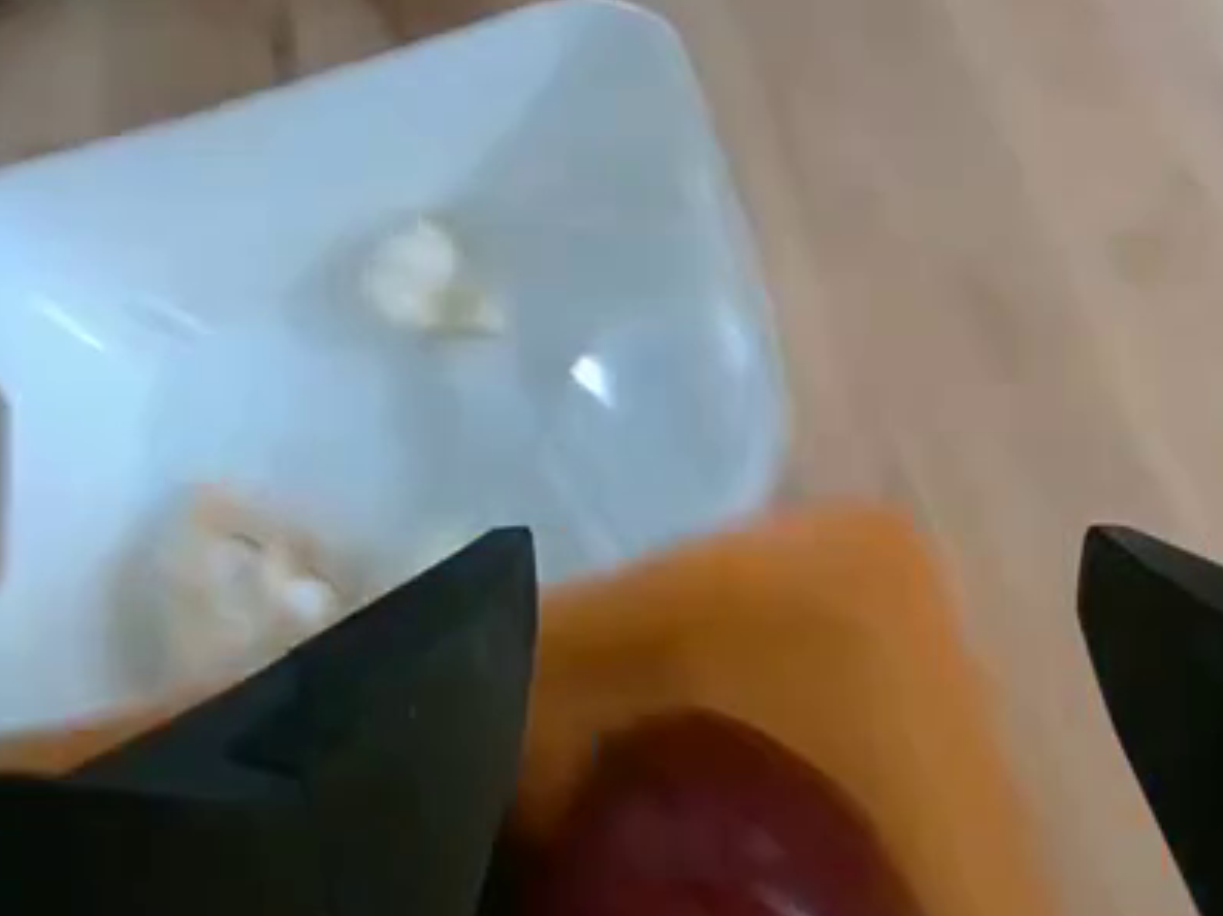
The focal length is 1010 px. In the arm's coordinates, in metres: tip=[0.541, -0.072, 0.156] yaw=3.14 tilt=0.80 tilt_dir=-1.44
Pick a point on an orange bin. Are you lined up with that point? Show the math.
Orange bin: at (781, 626)
Spot straight below the gripper: (870, 736)
Gap right in the picture ≈ -0.019 m
Gap up in the picture ≈ 0.021 m
Picture right, in the arm's axes = (cos(yaw), sin(yaw)) = (cos(3.14), sin(3.14)) = (-1.000, 0.002)
Picture up, in the arm's axes = (-sin(yaw), cos(yaw)) = (-0.002, -1.000)
Move = gap right · picture right + gap up · picture up = -0.019 · (-1.000, 0.002) + 0.021 · (-0.002, -1.000) = (0.019, -0.021) m
New position = tip + move = (0.541, -0.072) + (0.019, -0.021) = (0.560, -0.093) m
Length of the move = √(0.019² + (-0.021)²) = 0.028 m
Lined up (within 0.02 m)? 0.028 ≥ 0.02, so no
